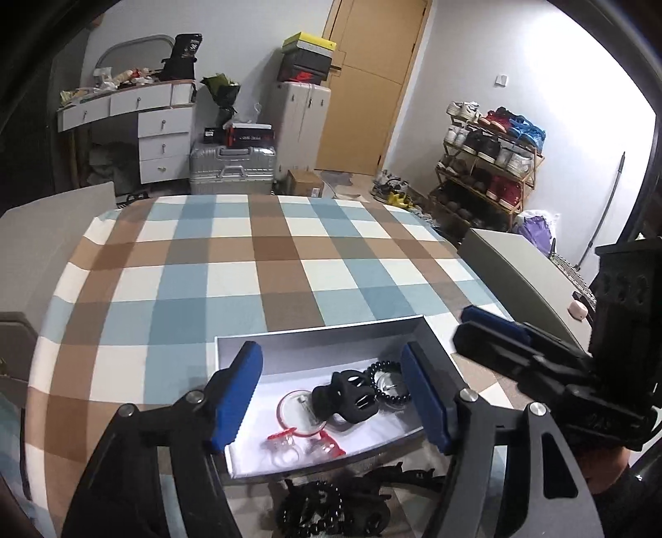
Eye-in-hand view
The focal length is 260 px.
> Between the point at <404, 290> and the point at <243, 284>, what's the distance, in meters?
0.219 m
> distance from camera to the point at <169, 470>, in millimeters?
123 mm
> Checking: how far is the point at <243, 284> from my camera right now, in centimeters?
29.3 cm
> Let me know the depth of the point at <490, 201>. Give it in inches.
47.9 in
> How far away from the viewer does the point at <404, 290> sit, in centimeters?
35.5 cm
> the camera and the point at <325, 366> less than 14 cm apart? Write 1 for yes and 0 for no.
0
